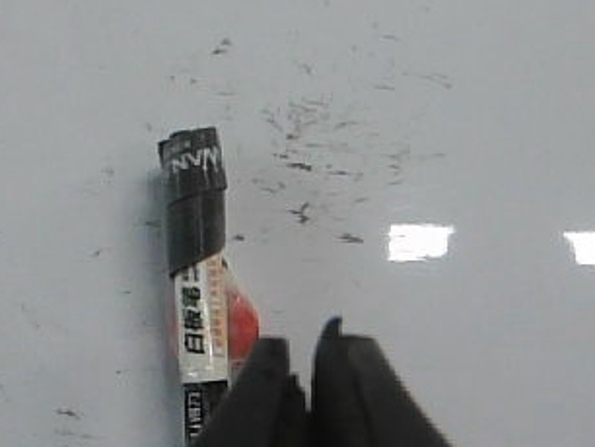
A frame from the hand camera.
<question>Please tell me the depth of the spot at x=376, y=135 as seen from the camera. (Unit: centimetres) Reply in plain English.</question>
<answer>The depth of the spot at x=376, y=135 is 33.1 cm.</answer>
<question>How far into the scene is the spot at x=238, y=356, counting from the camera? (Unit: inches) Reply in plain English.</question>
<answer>In camera coordinates, the spot at x=238, y=356 has a depth of 12.3 in.</answer>
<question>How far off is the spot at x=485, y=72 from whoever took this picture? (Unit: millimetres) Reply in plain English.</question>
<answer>In camera coordinates, the spot at x=485, y=72 has a depth of 331 mm.</answer>
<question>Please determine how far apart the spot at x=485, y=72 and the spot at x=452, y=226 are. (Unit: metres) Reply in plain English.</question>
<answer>The spot at x=485, y=72 and the spot at x=452, y=226 sit about 0.055 m from each other.</answer>
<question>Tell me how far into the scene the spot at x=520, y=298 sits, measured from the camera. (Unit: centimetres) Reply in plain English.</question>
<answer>From the lens, the spot at x=520, y=298 is about 32.4 cm away.</answer>
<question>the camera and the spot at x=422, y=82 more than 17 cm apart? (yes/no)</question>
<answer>yes</answer>
